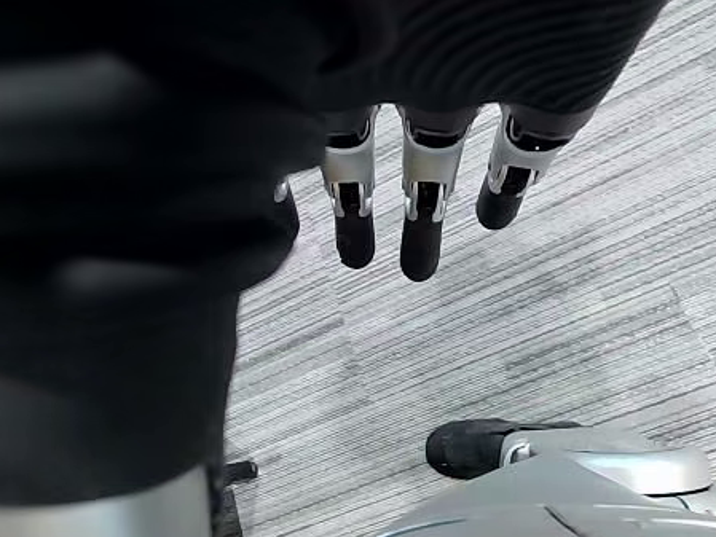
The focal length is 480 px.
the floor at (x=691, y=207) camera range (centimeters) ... 50.9
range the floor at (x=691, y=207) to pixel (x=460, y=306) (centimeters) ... 27.6
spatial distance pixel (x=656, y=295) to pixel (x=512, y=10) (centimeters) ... 53.8
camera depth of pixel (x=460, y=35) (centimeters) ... 6.5
